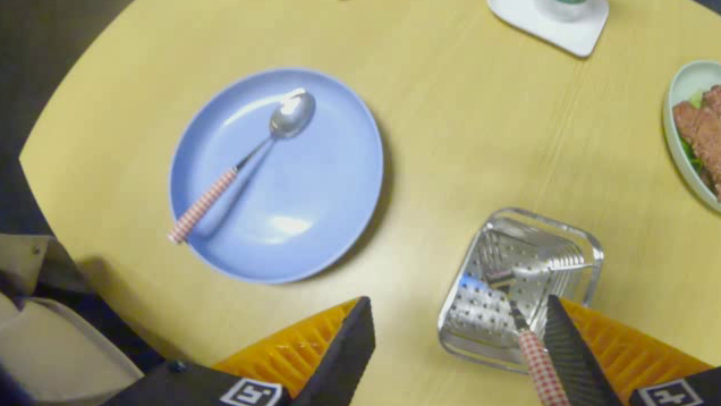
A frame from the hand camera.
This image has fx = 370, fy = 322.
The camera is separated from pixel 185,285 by 13.7 inches.
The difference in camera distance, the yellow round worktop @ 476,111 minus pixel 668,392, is 10.5 inches.
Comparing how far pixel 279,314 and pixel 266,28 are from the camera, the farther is pixel 266,28.
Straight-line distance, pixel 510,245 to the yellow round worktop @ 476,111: 5.7 inches.
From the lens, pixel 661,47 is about 11.4 inches away.
